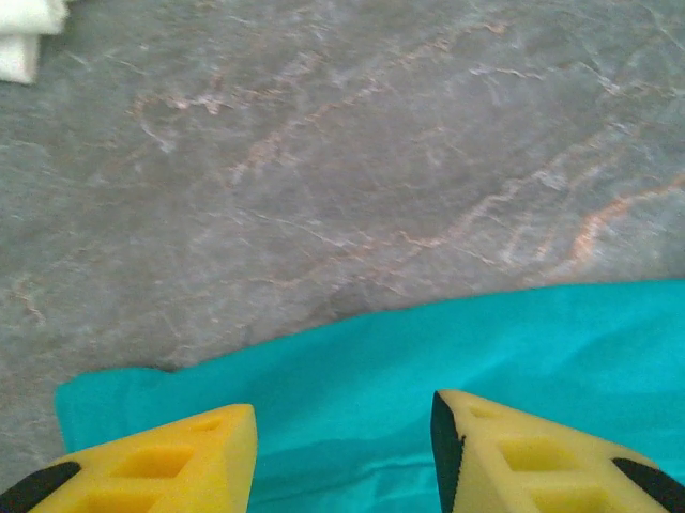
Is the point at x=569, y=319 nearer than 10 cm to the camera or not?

No

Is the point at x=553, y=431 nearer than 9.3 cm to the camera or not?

Yes

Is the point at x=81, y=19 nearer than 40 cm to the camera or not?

Yes

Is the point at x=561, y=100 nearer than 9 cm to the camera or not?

No

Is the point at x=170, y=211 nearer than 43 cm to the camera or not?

Yes

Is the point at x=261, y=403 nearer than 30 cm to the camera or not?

Yes

